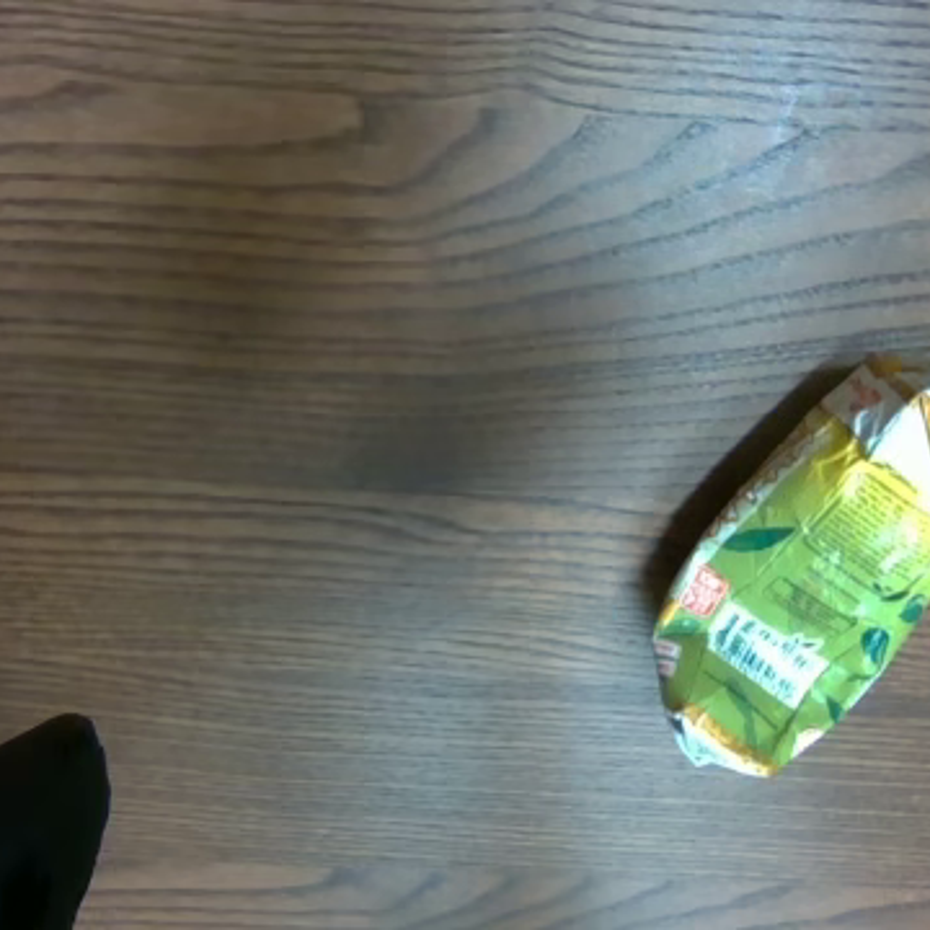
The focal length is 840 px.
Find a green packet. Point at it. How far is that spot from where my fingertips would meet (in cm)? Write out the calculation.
Where the fingertips would meet: pixel (525, 765), depth: about 9.5 cm
Green packet: pixel (807, 582), depth: about 24.8 cm
Ahead = object depth - fingertip depth = 24.8 - 9.5 = 15.3 cm
Right of the fingertips: about 8.2 cm
Down from the fingertips: about 0.0 cm
Total distance = sqrt(ahead^2 + right^2 + down^2) = sqrt(15.3^2 + 8.2^2 + 0.0^2) = 17.4 cm
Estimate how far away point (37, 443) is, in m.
0.280
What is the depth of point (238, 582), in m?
0.297
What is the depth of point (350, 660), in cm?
30.7
